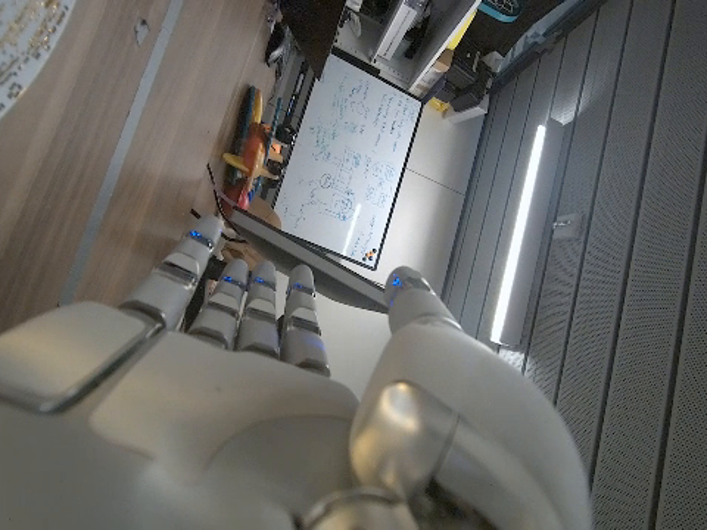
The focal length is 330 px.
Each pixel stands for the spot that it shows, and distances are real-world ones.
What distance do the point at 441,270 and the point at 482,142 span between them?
38.81 inches

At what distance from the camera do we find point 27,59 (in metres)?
0.12

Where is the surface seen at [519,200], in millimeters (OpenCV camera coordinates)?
(1016, -366, 2142)

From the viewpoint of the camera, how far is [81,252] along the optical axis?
223 millimetres

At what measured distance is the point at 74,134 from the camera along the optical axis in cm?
18.0

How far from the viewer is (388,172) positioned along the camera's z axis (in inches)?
87.79

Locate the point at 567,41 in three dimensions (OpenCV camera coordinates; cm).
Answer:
(131.2, -127.6, 218.3)

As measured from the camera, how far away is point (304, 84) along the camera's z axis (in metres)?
2.02

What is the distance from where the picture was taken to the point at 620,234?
1.54 metres

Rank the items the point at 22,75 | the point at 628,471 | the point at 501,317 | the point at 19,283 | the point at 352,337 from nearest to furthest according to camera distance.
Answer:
1. the point at 22,75
2. the point at 19,283
3. the point at 628,471
4. the point at 501,317
5. the point at 352,337

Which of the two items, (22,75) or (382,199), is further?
(382,199)

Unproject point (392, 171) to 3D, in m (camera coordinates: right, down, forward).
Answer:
(0.250, -0.580, 2.239)

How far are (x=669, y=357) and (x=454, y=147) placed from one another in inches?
70.11

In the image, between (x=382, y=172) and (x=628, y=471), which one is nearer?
(x=628, y=471)

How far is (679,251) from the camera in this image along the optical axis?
133.2cm

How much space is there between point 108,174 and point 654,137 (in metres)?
2.01

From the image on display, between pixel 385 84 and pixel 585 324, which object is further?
pixel 385 84

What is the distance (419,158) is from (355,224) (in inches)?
29.44

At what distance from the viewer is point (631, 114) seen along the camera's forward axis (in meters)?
1.67

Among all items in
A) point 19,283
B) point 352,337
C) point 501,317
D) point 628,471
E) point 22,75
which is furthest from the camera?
point 352,337

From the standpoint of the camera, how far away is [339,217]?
213.2cm

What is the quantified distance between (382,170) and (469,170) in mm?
819

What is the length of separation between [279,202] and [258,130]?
117.1 centimetres
